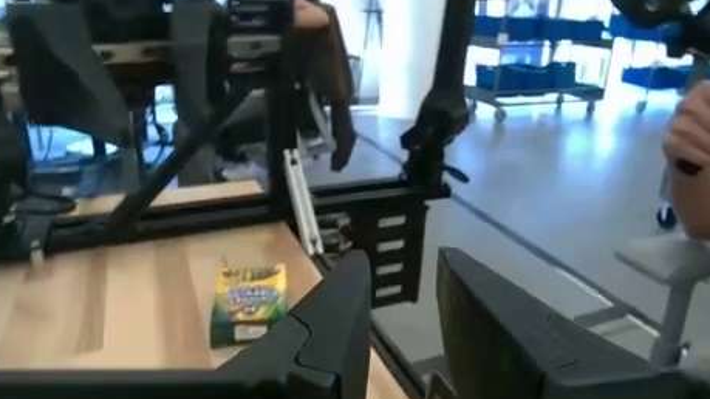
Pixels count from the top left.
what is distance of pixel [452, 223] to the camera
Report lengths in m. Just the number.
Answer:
2.92
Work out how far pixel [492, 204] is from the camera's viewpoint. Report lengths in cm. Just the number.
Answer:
319
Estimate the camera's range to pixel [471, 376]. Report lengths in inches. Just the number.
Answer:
3
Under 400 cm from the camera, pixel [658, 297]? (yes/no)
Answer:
yes
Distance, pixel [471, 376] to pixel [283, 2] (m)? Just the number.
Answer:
0.25
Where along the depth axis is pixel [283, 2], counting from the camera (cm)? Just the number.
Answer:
28
